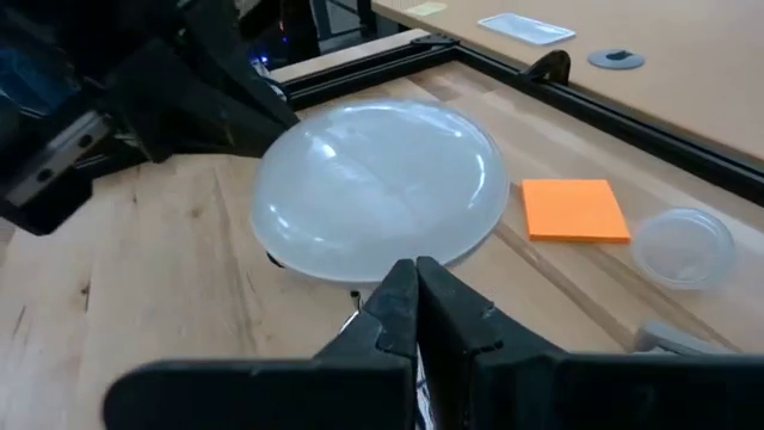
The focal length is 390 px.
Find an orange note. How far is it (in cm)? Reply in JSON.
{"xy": [574, 214], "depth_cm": 33.0}
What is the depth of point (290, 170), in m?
0.15
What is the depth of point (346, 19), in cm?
331.0
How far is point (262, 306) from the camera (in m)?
0.31
